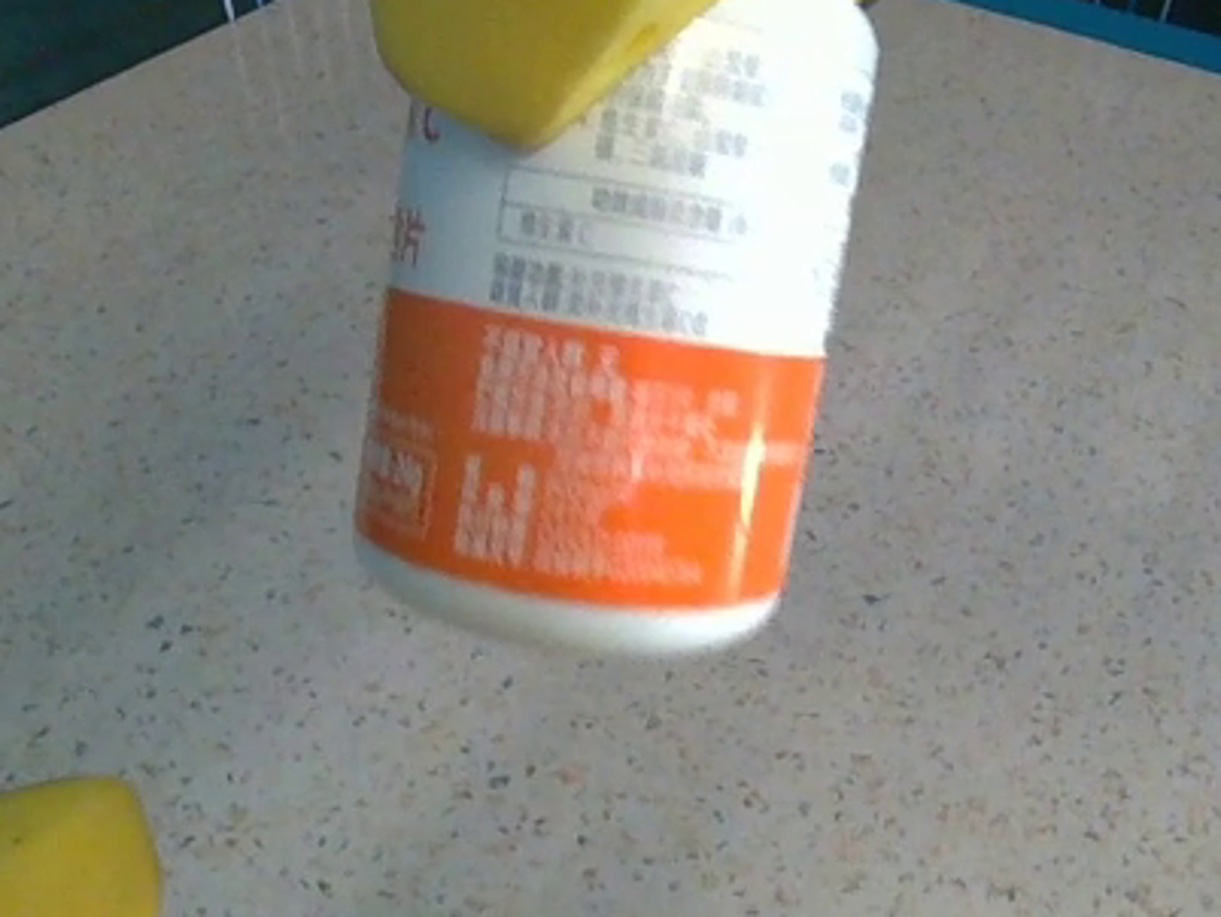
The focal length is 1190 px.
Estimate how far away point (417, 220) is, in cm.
10.6
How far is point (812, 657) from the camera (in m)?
0.314
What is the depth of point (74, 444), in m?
0.359
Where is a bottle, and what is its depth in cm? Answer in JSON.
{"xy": [605, 323], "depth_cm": 10.1}
